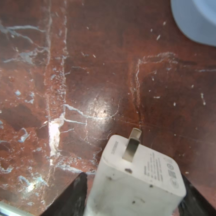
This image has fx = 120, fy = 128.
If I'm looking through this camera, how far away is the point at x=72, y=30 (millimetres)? 86 mm.
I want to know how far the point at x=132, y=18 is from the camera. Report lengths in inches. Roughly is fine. 3 in.
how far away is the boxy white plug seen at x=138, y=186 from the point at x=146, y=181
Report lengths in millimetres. 6 mm.
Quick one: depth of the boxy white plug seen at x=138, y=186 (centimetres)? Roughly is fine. 7 cm.
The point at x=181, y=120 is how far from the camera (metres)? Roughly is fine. 0.08 m.
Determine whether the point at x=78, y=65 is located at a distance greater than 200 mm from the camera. No.
